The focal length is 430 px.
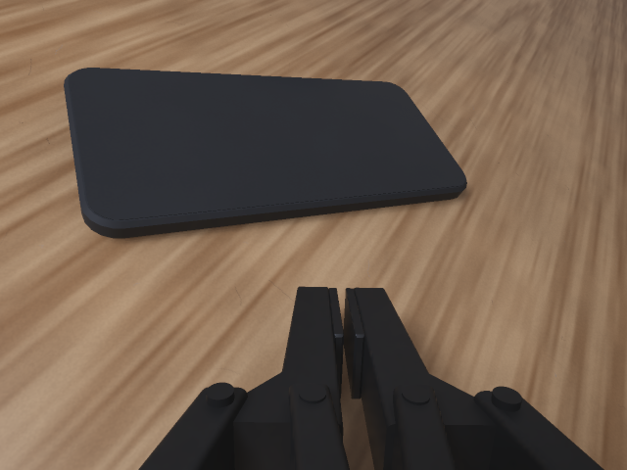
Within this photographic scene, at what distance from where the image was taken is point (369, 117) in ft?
0.656

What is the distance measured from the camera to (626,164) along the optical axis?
0.276 m

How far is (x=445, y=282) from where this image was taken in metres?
0.165

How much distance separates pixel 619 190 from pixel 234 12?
242mm

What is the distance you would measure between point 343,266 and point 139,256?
2.66 inches

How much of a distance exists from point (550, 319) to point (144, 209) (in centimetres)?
15.6

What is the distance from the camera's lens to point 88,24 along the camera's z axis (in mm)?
188

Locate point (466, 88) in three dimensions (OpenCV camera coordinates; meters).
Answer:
(0.095, -0.091, 0.268)

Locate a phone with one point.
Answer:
(245, 149)

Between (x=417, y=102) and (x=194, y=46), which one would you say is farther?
(x=417, y=102)

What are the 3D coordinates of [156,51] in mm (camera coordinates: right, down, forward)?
(-70, -82, 192)

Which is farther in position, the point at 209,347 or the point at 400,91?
the point at 400,91

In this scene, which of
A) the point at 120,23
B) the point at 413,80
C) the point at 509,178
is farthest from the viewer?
the point at 413,80

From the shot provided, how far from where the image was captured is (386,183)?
0.576 ft

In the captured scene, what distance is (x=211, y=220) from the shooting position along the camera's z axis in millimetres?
140

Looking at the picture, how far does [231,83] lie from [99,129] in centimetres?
6.0

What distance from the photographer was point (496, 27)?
0.350 metres

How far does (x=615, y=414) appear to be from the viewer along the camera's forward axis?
153mm
